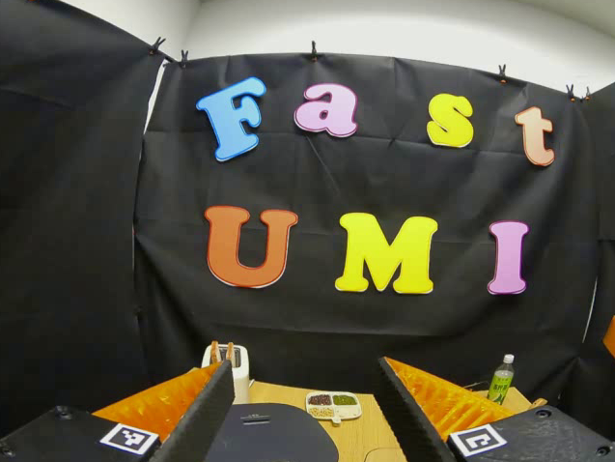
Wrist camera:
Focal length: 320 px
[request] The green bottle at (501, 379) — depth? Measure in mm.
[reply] 589
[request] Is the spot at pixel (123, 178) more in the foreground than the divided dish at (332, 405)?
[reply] Nope
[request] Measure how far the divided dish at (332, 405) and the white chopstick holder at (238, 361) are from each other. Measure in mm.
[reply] 278
